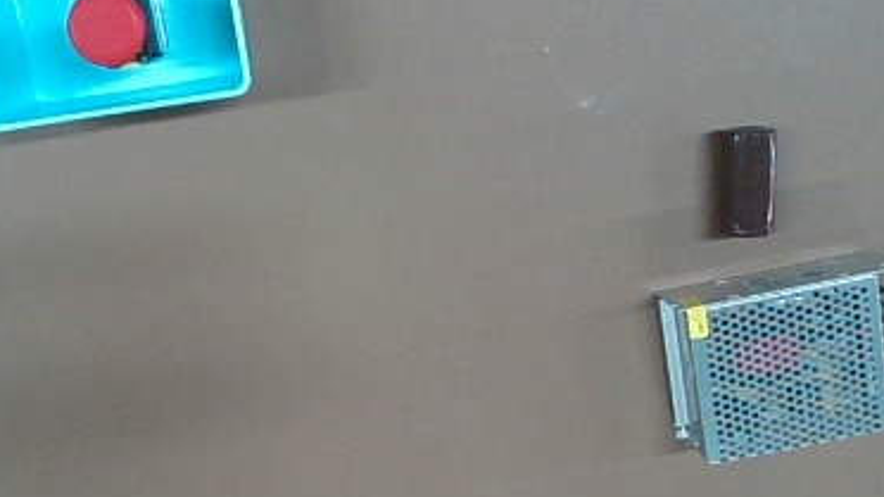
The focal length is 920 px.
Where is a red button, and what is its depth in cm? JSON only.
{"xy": [108, 27], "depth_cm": 45.0}
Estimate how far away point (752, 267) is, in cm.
55.1
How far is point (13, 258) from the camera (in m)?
0.557
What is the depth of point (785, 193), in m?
0.541
